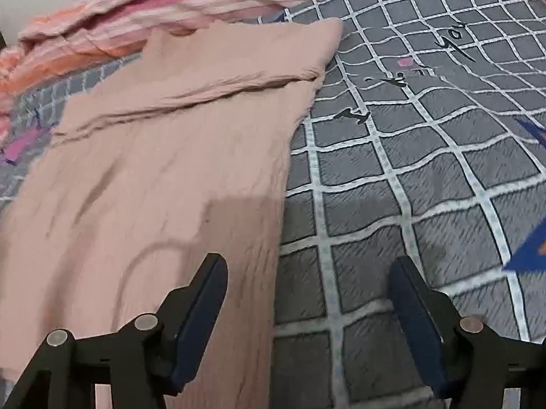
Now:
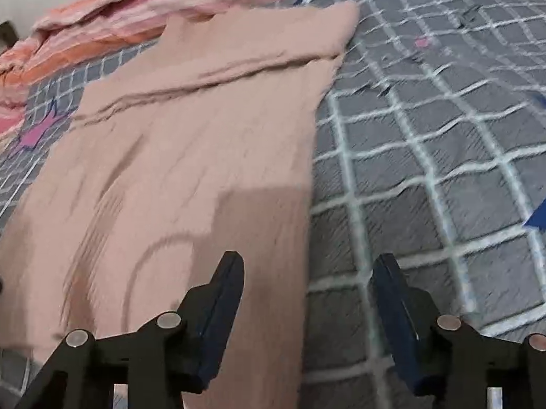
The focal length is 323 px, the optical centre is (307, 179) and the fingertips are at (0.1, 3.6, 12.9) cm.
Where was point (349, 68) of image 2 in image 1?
[329, 91]
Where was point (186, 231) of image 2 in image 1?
[160, 261]
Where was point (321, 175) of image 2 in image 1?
[293, 211]
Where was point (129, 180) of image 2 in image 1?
[107, 204]
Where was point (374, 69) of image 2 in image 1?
[354, 92]
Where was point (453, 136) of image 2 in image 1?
[433, 170]
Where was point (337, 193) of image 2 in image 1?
[309, 232]
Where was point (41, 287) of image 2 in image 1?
[21, 312]
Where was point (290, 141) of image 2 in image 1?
[264, 172]
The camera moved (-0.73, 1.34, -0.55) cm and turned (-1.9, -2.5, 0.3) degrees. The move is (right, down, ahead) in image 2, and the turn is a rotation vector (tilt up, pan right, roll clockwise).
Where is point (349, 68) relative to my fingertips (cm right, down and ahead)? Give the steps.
In image 1: (329, 91)
Lens distortion: too large to triangulate
Depth by eye ≈ 27.9 cm
Right of the camera ≈ 3.8 cm
Down from the camera ≈ -10.0 cm
Offset = (right, down, depth) - fingertips = (3.8, -10.0, 27.9) - (0.1, 3.6, 12.9) = (3.7, -13.6, 15.0) cm
Between the fingers? no
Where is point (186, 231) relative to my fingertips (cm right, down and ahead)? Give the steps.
In image 1: (160, 261)
Lens distortion: too large to triangulate
Depth by eye ≈ 15.7 cm
Right of the camera ≈ -6.3 cm
Down from the camera ≈ 2.7 cm
Offset = (right, down, depth) - fingertips = (-6.3, 2.7, 15.7) - (0.1, 3.6, 12.9) = (-6.4, -0.9, 2.8) cm
Between the fingers? no
